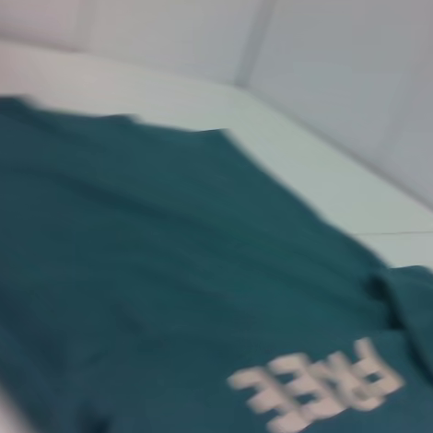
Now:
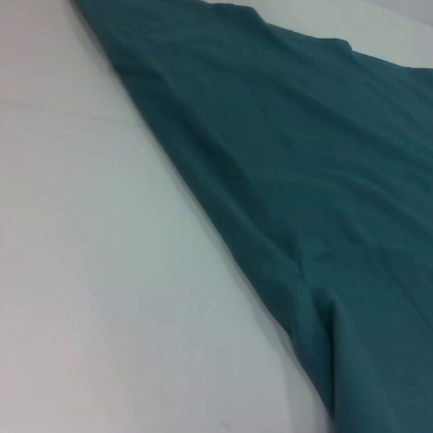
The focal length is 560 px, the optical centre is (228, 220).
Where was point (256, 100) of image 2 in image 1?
[25, 197]
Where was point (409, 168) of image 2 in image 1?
[197, 235]
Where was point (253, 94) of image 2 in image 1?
[22, 190]
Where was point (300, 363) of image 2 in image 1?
out of view
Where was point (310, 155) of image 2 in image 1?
[86, 245]
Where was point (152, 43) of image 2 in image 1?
out of view
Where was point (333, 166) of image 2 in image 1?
[112, 252]
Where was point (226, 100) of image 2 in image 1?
out of view
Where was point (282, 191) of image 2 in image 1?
[48, 295]
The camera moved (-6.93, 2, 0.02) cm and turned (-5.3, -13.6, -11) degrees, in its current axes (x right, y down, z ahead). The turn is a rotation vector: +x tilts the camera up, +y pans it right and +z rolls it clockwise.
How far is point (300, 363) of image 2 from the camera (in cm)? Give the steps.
In image 1: out of view, so can't triangulate
Estimated depth ≈ 27.6 cm
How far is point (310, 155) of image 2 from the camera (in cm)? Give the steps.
In image 1: (86, 245)
Lens distortion: small
Without the rotation = (86, 245) rotated by (5.3, 13.6, 11) degrees = (224, 179)
Parallax in x = 224 - 310 = -86 px
Pixels from centre = 224 - 228 = -4 px
Depth = (focal length * move right - pixels from centre * move ahead) / parallax = (560 * (-6.93) - (-4) * 0.02) / (-86) = (-3880.8 - (-0.08)) / (-86) = -3880.72 / (-86) = 45.1 cm
